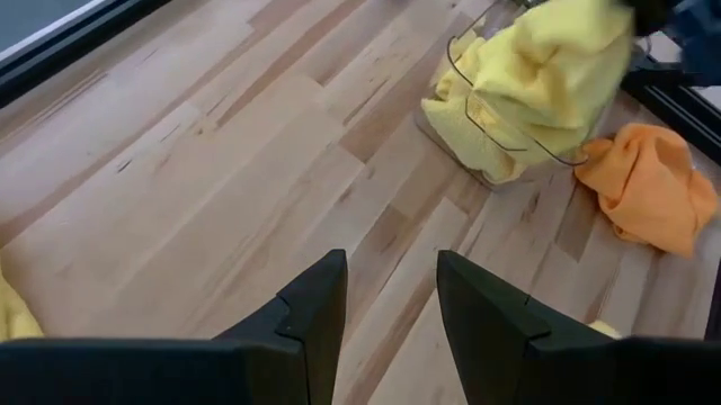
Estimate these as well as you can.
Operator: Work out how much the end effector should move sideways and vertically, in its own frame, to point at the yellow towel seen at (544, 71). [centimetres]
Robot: Right: 15.9 centimetres and up: 5.8 centimetres.
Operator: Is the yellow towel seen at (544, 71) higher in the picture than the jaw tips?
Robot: Yes.
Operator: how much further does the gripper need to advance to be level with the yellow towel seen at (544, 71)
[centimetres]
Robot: Approximately 26.5 centimetres.
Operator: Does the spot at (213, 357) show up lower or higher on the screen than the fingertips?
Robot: Lower.
